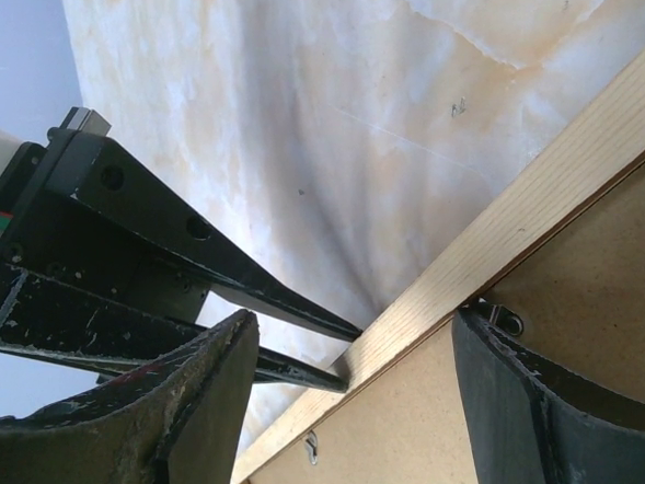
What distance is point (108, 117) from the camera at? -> Close to 491 millimetres.
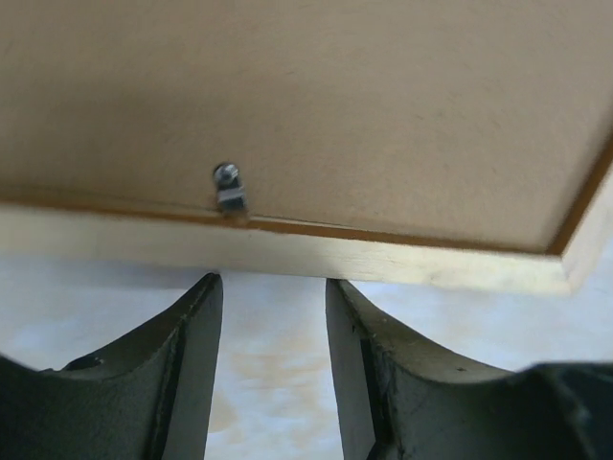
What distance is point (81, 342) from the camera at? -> Close to 150 millimetres.
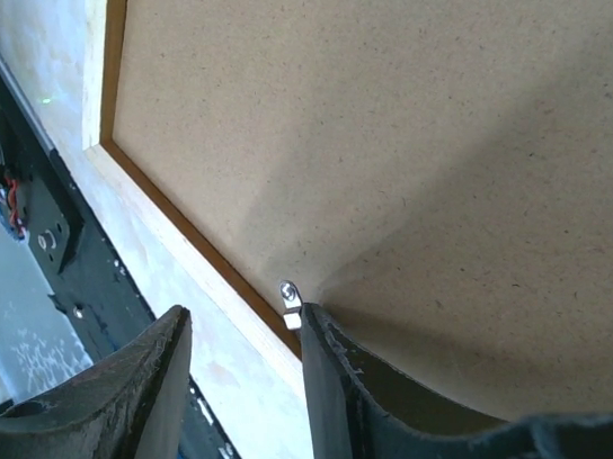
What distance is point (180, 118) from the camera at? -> Close to 180 millimetres.
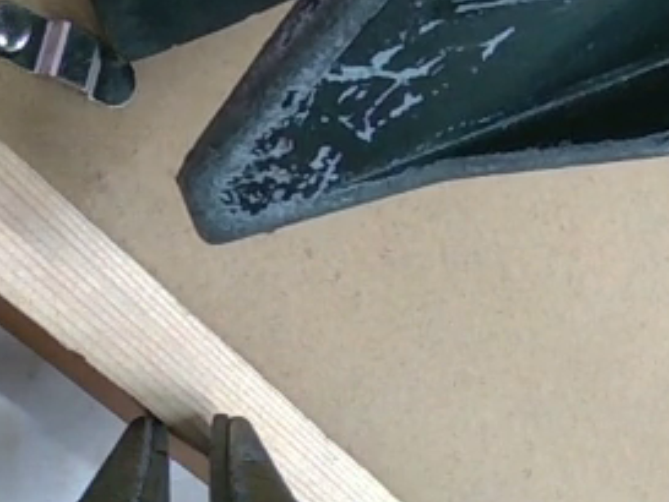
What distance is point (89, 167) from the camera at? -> Close to 139 millimetres.
